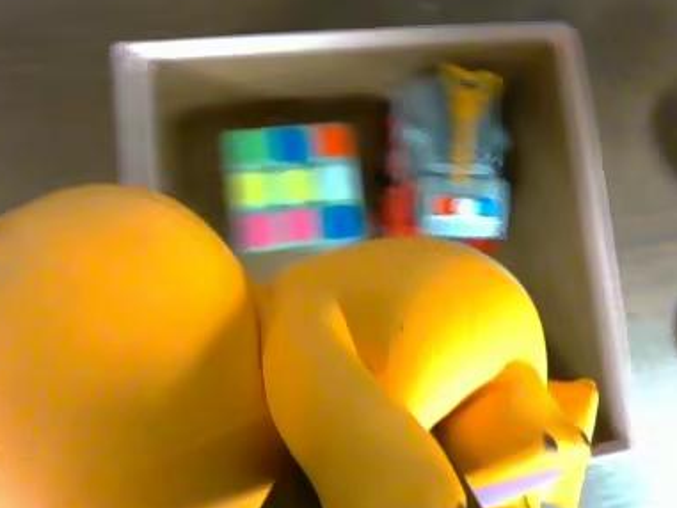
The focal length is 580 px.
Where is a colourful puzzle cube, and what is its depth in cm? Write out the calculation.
Location: (290, 164)
Edge pixels: (226, 193), (359, 180)
Apparent span = sqrt((359 - 226)^2 + (193 - 180)^2) = 134 px
True span: about 6.1 cm
Distance from the camera = focal length * true span / apparent span = 580 * 6.1 / 134 = 26.4 cm
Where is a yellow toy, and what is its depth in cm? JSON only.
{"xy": [100, 382], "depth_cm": 9.1}
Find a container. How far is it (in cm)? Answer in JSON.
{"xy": [199, 86], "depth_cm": 25.6}
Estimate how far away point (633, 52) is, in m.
0.376
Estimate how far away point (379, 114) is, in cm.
33.4
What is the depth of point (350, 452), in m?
0.077
